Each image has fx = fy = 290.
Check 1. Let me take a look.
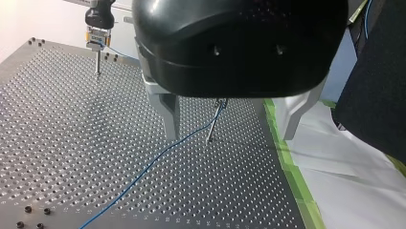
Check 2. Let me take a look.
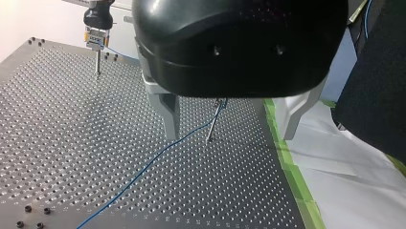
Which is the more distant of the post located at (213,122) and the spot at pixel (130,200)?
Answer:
post located at (213,122)
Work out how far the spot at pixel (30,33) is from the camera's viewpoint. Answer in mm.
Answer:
1244
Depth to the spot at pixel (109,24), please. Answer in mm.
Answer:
775
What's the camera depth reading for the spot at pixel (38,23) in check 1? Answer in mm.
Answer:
1345
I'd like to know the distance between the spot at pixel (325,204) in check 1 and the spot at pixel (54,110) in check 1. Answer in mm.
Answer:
691
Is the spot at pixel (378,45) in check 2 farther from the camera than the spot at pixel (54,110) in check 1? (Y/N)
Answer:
Y
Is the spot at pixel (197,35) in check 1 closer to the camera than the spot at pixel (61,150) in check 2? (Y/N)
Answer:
Y
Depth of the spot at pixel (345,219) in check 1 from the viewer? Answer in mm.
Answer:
669
